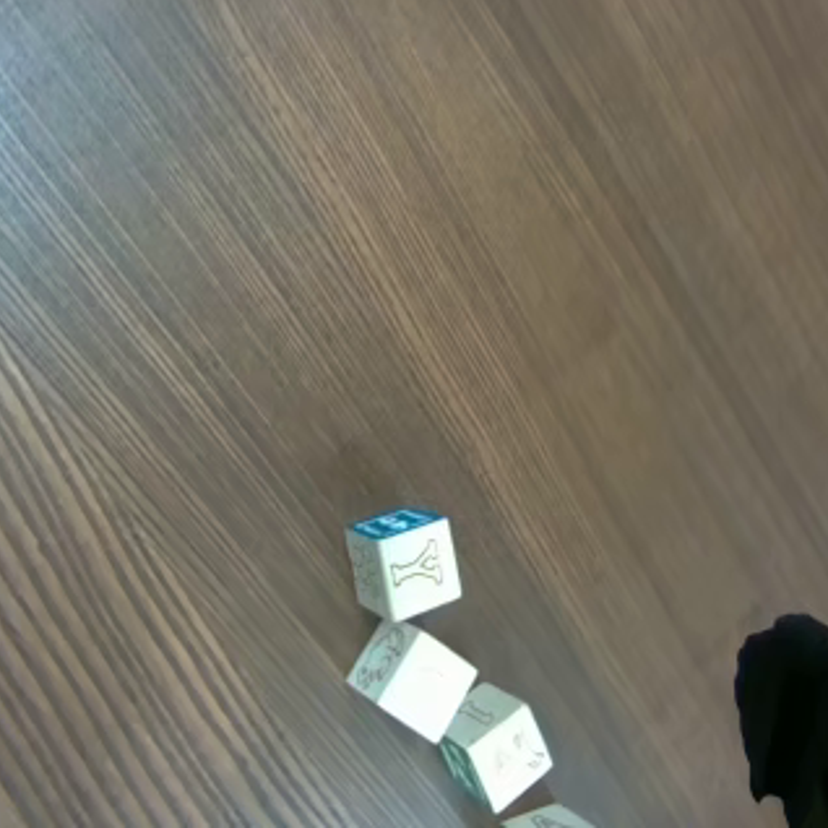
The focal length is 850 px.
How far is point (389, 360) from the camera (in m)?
0.33
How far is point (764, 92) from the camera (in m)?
0.43
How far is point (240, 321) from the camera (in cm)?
30.6
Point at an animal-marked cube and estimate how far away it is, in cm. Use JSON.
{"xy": [402, 555], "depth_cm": 29.8}
